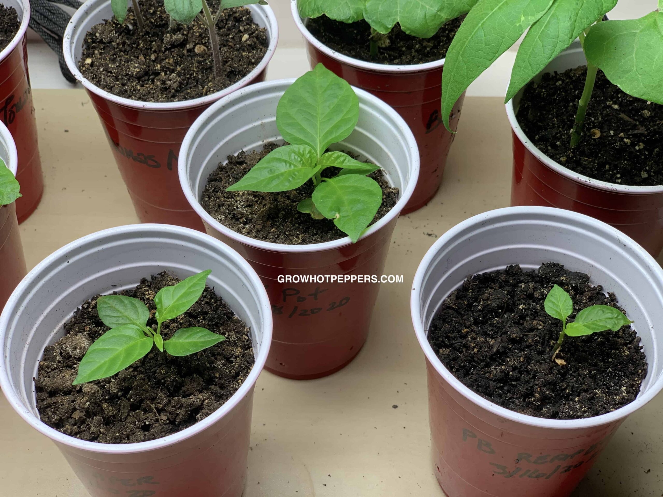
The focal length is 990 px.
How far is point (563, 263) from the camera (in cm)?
38.0
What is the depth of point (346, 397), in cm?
42.7
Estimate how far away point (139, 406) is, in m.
0.347
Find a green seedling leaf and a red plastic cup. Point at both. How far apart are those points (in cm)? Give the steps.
Green seedling leaf: at (317, 110), depth ~ 38.4 cm
Red plastic cup: at (325, 299), depth ~ 38.6 cm
Difference across the image ~ 7.3 cm
Depth difference = 38.6 - 38.4 = 0.2 cm
Straight-line distance = sqrt(difference across the image**2 + depth difference**2) = sqrt(7.3**2 + 0.2**2) = 7.3 cm
